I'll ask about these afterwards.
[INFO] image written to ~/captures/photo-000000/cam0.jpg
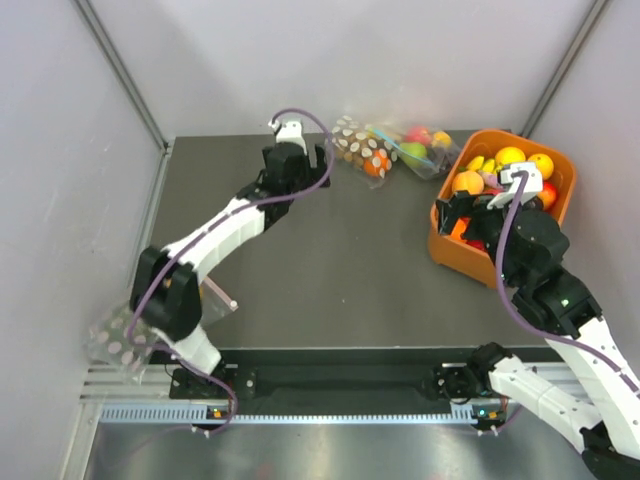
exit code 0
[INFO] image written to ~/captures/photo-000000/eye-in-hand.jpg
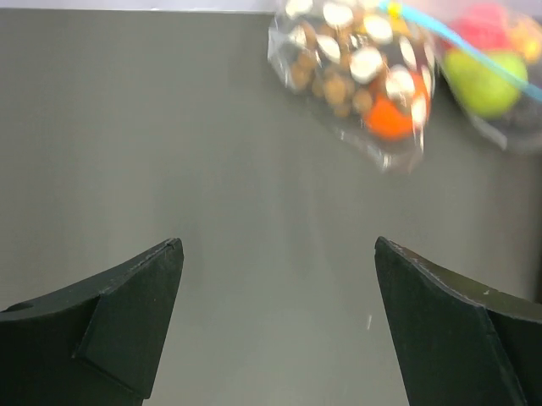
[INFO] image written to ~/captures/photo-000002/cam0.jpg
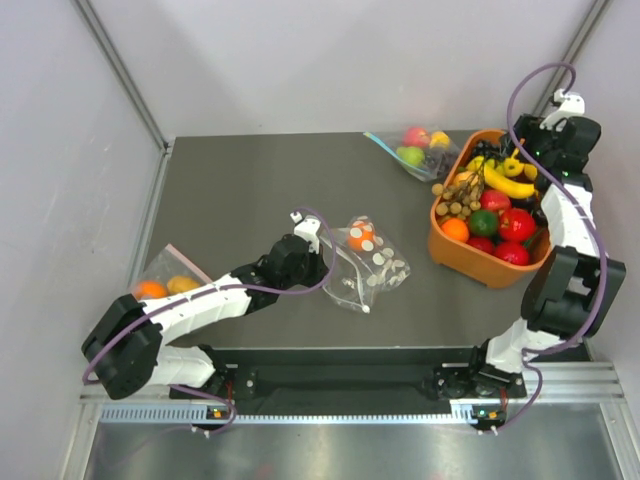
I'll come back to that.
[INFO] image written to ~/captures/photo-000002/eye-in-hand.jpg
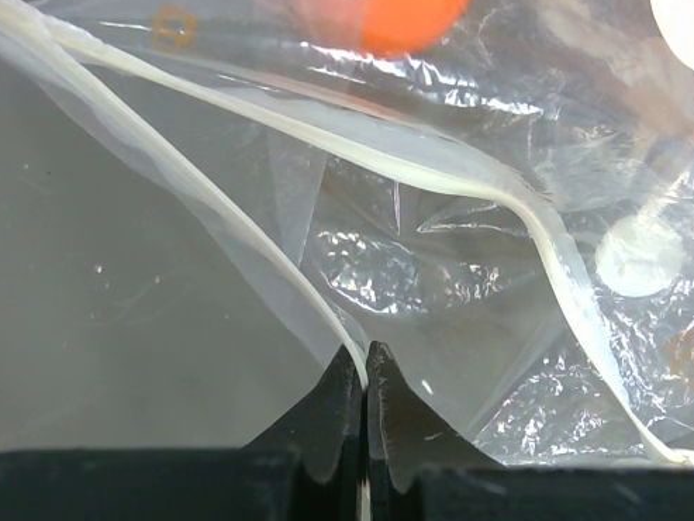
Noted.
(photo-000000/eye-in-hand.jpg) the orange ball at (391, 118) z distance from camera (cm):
34.2
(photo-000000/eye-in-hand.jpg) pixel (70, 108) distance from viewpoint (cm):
35.6
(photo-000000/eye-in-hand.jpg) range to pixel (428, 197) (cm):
39.6
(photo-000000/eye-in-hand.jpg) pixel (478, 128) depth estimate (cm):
40.0
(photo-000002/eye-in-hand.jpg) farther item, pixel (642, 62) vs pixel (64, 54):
pixel (642, 62)
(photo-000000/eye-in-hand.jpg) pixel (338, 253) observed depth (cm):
36.0
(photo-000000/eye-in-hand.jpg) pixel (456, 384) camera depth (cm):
8.1
